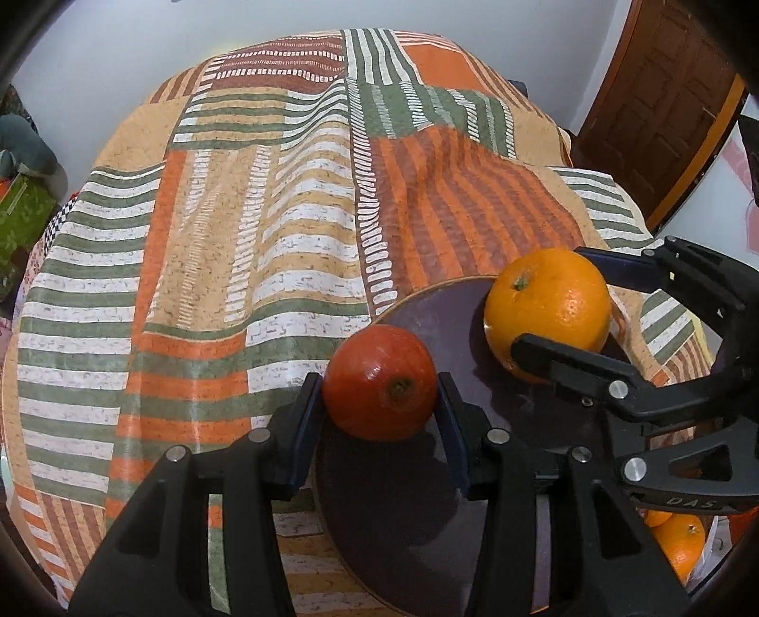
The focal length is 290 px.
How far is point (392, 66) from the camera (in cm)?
31.0
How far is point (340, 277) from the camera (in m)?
0.168
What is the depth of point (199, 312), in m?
0.155
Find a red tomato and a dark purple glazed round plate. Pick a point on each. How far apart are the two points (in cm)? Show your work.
Red tomato: at (380, 378), depth ≈ 9.3 cm
Dark purple glazed round plate: at (396, 519), depth ≈ 10.4 cm
Gap across the image ≈ 7.1 cm
Depth gap = 10.4 − 9.3 = 1.1 cm
Total distance = √(gap across the image² + depth gap²) = √(7.1² + 1.1²) = 7.2 cm
